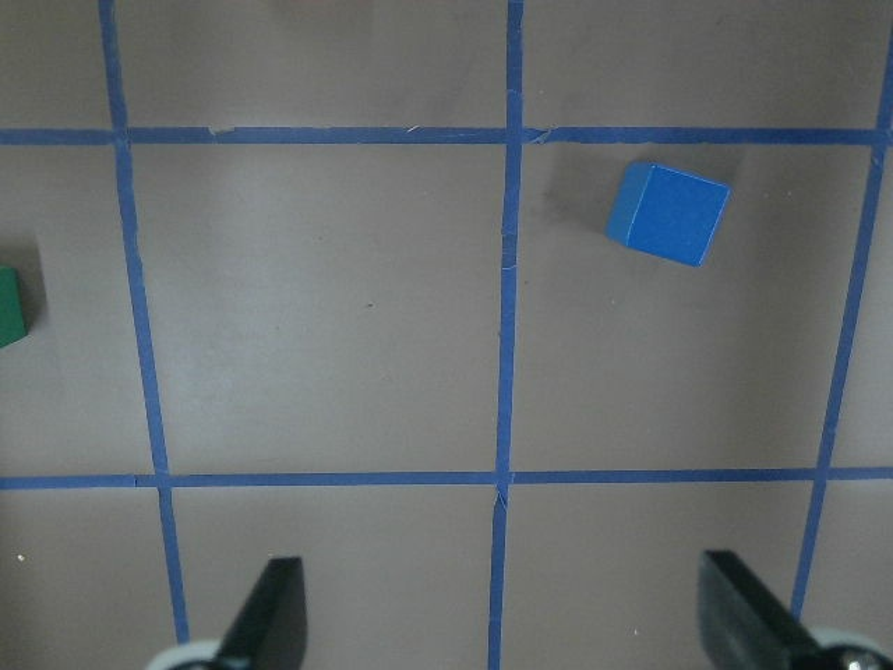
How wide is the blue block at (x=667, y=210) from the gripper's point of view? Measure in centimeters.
6.2 centimeters
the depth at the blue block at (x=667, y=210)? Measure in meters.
0.372 meters
